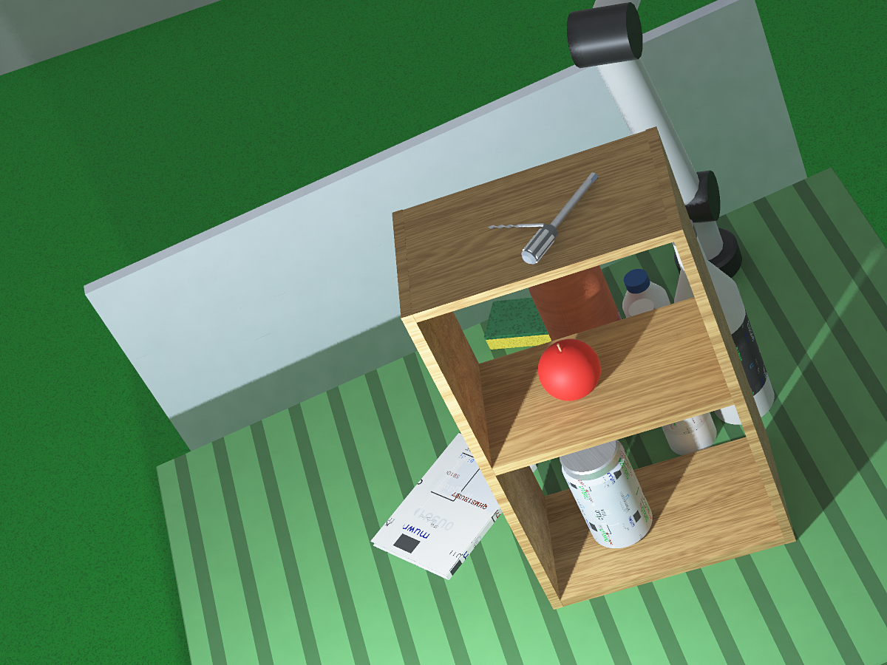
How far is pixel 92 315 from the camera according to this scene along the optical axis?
4135 millimetres

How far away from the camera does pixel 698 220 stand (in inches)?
96.29

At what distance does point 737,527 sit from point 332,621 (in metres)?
0.505

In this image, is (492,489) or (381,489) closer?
(492,489)

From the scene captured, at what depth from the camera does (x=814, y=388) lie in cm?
234.2

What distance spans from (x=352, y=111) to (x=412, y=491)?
2.007 metres

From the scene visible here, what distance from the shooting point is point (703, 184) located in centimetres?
242.5

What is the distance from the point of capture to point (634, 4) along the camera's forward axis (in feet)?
7.311

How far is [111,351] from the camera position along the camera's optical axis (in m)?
4.030

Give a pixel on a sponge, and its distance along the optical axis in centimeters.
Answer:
(515, 324), 255.9 centimeters

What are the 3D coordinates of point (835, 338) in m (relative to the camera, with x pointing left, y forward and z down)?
(-0.482, 2.385, 0.007)

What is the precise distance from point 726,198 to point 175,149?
1884 millimetres

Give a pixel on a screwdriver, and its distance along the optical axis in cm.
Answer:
(551, 229), 190.4 cm

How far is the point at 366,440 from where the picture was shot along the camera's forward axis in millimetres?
2546

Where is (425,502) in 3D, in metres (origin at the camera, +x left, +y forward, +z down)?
(0.023, 2.421, 0.212)

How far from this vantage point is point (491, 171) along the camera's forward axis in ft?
9.065

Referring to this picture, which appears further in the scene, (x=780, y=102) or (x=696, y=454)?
(x=780, y=102)

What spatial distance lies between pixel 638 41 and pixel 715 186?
33.1 cm

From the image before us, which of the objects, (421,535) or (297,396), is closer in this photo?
(421,535)
